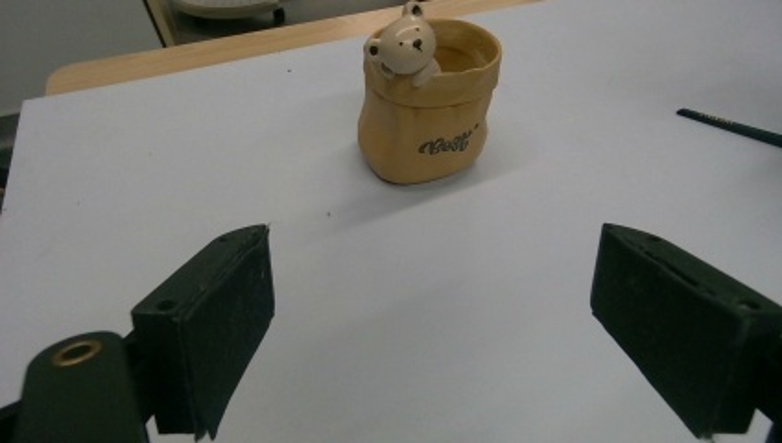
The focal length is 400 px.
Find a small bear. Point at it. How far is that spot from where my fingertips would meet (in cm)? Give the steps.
Where the fingertips would meet: at (425, 247), depth ≈ 11.4 cm
Small bear: at (401, 50), depth ≈ 18.8 cm
Forward = object depth - fingertip depth = 18.8 - 11.4 = 7.4 cm
Right of the fingertips ≈ -0.5 cm
Down from the fingertips ≈ -8.8 cm
Distance = √(forward² + right² + down²) = √(7.4² + (-0.5)² + (-8.8)²) = 11.5 cm
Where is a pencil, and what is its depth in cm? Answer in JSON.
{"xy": [736, 128], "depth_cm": 30.7}
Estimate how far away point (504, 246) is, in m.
0.232
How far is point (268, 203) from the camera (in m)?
0.250
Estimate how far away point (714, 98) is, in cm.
33.6
